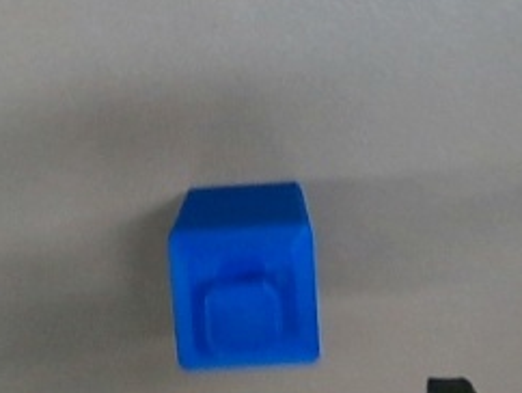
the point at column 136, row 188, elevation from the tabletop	0.0 cm
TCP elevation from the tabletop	17.5 cm
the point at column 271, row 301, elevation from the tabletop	7.2 cm
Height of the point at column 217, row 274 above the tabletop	6.8 cm
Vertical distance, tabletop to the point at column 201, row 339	7.0 cm
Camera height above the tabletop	32.4 cm
